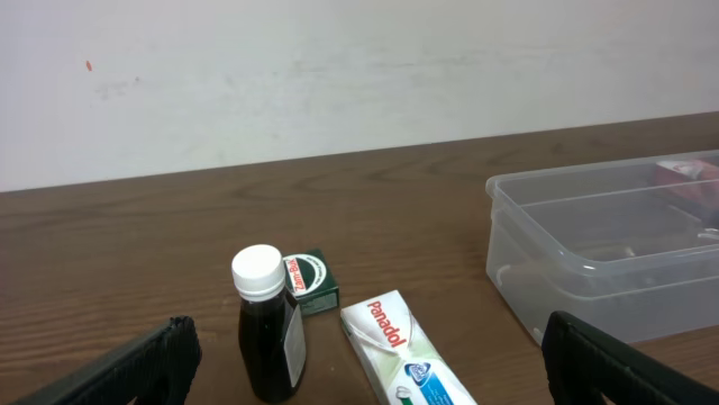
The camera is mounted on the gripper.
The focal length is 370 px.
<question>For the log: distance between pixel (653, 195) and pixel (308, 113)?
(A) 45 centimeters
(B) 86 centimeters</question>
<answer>A</answer>
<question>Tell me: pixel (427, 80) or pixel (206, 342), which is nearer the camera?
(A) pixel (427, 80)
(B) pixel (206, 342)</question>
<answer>B</answer>
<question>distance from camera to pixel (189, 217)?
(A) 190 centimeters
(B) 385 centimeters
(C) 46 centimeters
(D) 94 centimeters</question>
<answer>C</answer>
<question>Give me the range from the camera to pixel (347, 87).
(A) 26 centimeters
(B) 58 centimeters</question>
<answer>B</answer>
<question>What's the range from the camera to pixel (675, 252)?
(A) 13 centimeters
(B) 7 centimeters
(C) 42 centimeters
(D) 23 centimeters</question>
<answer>D</answer>
